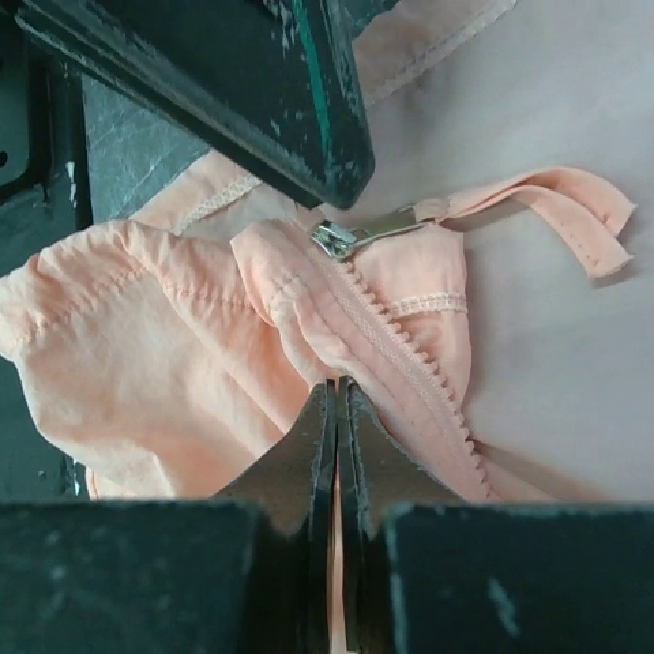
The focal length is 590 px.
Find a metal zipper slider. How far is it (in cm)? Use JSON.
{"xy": [341, 239], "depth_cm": 15.6}
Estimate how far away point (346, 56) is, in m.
0.119
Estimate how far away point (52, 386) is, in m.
0.166
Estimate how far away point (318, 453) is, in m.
0.097
